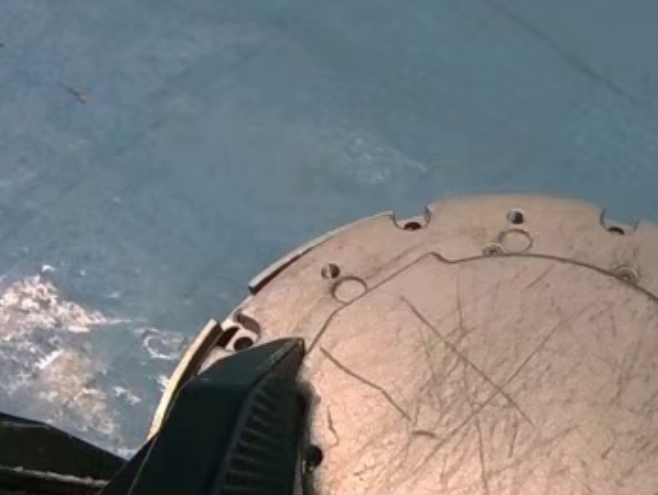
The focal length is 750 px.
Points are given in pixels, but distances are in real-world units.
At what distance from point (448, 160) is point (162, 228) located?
0.069m

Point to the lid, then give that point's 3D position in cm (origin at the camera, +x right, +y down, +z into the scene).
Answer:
(529,428), at (2.5, 2.3, 9.1)

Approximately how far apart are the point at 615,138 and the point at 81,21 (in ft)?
0.503

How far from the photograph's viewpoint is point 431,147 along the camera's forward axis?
183 millimetres

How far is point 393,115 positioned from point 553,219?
82mm

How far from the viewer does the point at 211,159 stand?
18.8cm

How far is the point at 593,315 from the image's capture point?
0.100 metres

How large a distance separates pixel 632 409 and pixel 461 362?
2.3cm

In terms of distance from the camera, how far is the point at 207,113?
7.80 inches

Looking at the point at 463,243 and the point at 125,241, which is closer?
the point at 463,243

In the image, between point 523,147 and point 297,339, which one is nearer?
point 297,339

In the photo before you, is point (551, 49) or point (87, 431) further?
point (551, 49)

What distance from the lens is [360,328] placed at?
10.5 centimetres

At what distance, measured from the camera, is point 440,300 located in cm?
10.5

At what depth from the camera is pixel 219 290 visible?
164 millimetres

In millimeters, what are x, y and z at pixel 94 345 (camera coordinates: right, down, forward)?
(-47, 20, 159)

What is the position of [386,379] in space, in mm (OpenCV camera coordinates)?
(8, 18, 99)

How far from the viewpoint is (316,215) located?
0.174 metres
